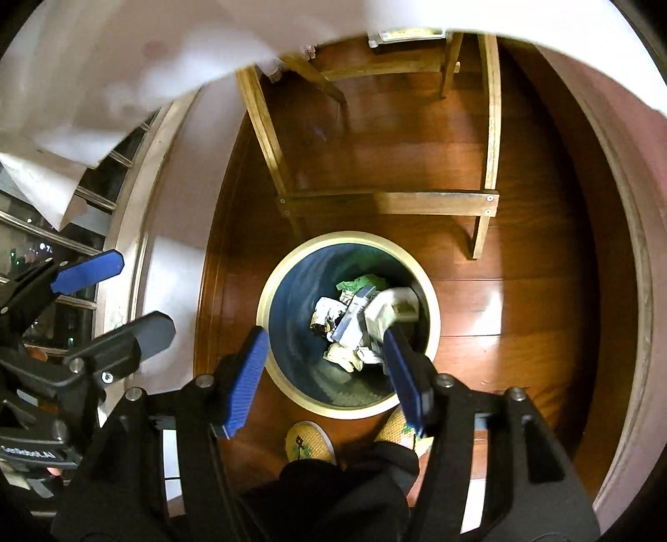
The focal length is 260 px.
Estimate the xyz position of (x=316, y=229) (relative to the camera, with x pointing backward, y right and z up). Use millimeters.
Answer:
(-610, -24, 83)

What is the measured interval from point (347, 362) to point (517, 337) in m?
0.357

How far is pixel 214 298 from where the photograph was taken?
0.642m

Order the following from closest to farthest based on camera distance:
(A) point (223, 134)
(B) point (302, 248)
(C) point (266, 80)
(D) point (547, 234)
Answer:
(B) point (302, 248) → (D) point (547, 234) → (A) point (223, 134) → (C) point (266, 80)

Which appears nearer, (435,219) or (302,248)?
(302,248)

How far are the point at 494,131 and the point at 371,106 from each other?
0.524 meters

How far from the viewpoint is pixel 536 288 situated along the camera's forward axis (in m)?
0.415

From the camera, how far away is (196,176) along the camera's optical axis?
57.1 cm

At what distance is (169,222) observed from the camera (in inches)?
19.59

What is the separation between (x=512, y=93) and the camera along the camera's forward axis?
1.691 ft

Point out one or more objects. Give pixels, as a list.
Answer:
- window [42,234]
- blurred white sheet [104,63]

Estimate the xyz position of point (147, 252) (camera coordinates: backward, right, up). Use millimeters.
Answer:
(-442, -365, 25)

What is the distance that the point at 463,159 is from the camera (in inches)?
22.02

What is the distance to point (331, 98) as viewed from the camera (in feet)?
2.450

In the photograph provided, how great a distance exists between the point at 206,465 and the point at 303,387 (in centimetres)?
31.3

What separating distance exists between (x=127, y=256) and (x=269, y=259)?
344mm

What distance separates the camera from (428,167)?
588mm

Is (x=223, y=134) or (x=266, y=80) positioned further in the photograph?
(x=266, y=80)
